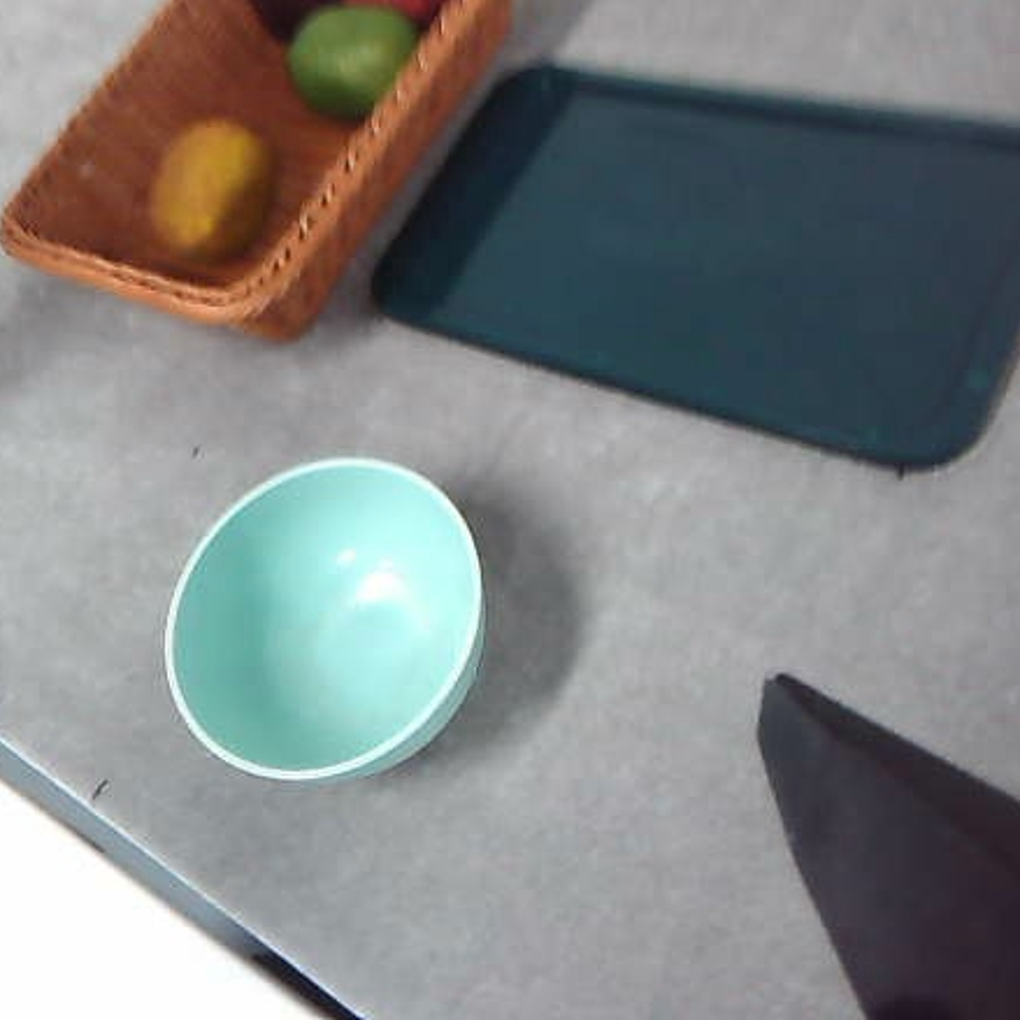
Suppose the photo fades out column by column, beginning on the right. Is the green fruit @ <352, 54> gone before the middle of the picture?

no

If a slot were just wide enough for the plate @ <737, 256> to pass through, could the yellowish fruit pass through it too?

yes

